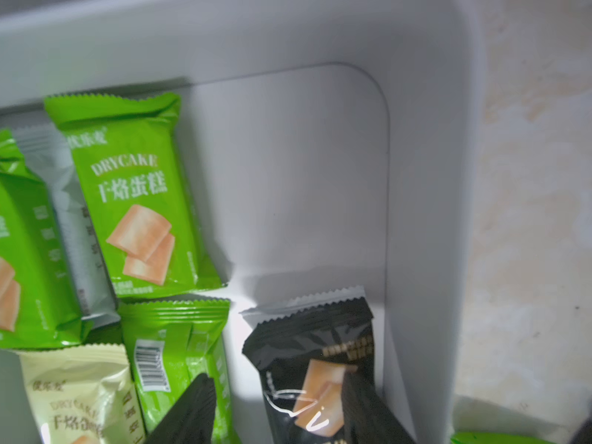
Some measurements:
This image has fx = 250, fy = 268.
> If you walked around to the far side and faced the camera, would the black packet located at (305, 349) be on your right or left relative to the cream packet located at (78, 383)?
left
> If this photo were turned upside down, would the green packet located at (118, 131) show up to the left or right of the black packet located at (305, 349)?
right
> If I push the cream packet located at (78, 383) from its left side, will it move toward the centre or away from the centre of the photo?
toward the centre
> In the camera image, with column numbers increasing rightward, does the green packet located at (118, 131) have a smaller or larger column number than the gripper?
smaller
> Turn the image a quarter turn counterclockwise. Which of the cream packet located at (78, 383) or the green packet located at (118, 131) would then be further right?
the cream packet
